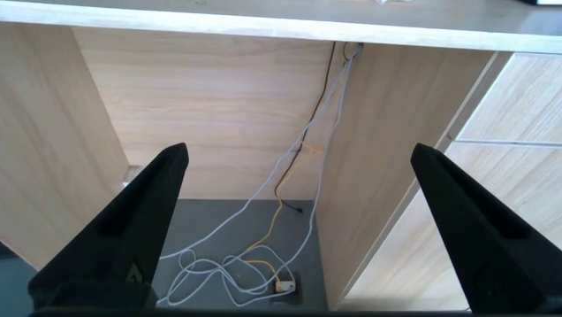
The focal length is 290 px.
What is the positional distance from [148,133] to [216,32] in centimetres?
82.4

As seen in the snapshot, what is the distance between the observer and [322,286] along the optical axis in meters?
1.065

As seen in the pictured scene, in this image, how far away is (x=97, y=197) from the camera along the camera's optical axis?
887 millimetres

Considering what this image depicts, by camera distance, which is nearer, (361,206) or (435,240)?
(435,240)

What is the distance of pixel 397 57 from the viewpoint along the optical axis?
57.8 cm

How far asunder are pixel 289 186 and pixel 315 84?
469 mm

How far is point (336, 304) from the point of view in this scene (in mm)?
926

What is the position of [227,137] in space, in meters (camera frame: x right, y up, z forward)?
(-0.185, 0.068, 1.040)

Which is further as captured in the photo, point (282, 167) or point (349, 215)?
point (282, 167)

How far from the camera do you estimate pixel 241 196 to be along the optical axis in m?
1.259

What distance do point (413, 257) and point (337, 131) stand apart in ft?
1.417

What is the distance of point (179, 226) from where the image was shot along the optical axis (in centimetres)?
117.1

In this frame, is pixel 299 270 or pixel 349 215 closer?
pixel 349 215

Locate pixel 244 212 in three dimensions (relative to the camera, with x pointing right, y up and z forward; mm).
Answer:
(-149, -229, 1223)

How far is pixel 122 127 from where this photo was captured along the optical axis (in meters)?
0.987

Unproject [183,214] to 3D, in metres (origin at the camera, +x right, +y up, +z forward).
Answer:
(-0.395, -0.231, 1.203)

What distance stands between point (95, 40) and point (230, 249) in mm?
793

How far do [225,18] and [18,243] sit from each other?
2.130 ft

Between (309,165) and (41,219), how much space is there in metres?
0.805

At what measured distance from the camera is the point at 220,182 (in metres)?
1.200

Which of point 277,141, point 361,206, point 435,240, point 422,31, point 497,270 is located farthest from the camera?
point 277,141

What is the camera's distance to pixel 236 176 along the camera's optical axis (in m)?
1.178

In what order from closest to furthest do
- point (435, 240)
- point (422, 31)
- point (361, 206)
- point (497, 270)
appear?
point (497, 270) < point (422, 31) < point (435, 240) < point (361, 206)
